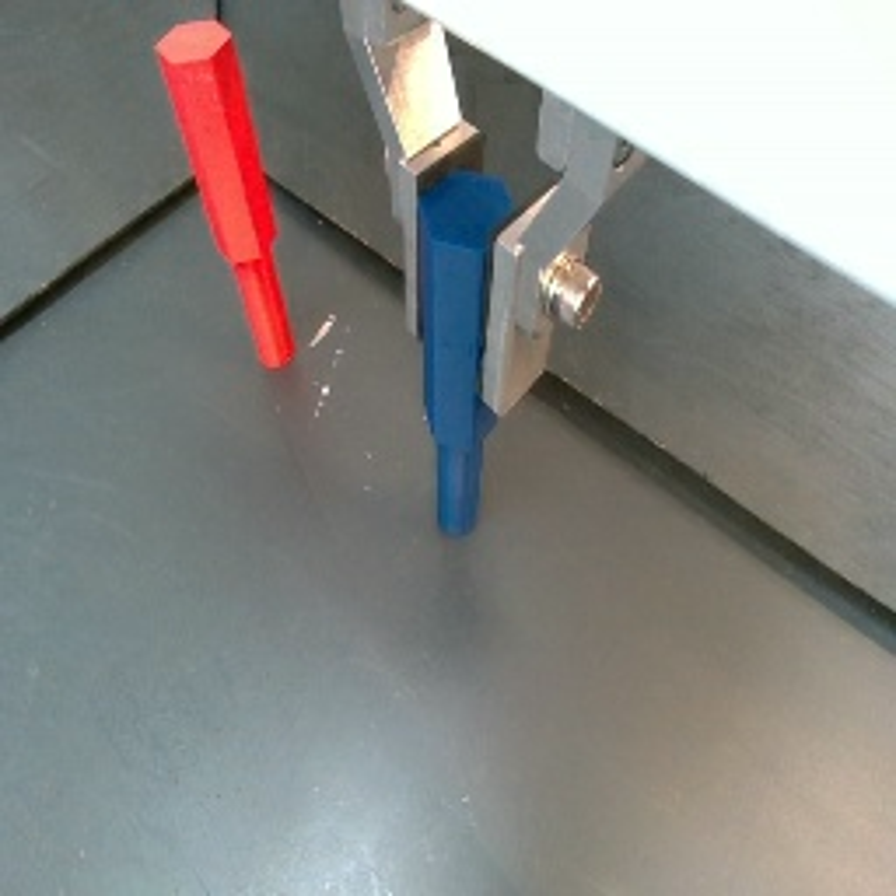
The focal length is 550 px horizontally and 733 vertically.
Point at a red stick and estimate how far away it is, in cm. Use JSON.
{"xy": [201, 68], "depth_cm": 16.0}
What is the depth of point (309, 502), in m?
0.207
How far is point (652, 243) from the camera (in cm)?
20.2
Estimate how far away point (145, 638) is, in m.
0.183
